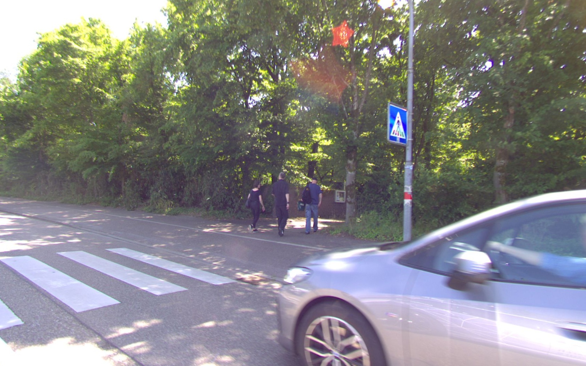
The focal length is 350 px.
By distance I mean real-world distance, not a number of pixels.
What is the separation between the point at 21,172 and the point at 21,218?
705 inches

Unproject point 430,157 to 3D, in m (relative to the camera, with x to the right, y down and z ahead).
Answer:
(11.29, -2.10, 29.30)

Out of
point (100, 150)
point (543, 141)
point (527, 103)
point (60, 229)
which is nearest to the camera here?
point (543, 141)

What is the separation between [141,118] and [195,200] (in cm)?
541

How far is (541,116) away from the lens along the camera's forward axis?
775 cm

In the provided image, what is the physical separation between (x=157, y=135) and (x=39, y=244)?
1083cm

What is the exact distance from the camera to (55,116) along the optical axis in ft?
82.1

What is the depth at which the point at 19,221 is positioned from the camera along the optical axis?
13601 millimetres

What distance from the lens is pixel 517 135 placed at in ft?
28.6

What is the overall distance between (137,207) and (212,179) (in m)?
5.40

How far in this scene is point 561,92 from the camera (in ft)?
29.5

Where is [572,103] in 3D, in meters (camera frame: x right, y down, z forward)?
(6.13, -1.70, 7.97)

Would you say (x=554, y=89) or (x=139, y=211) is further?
(x=139, y=211)

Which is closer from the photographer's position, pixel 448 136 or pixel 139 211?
pixel 448 136

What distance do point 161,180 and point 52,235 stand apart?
8.15 m

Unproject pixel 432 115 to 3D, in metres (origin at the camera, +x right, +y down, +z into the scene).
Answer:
(9.27, -4.40, 23.74)

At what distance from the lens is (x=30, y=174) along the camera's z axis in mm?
30411

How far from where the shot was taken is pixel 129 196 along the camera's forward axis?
19613 mm

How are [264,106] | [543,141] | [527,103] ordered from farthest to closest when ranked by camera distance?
1. [264,106]
2. [527,103]
3. [543,141]

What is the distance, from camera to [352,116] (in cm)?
1142

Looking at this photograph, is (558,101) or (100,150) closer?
(558,101)

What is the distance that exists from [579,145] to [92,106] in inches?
906

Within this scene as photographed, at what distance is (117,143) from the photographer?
20941 mm
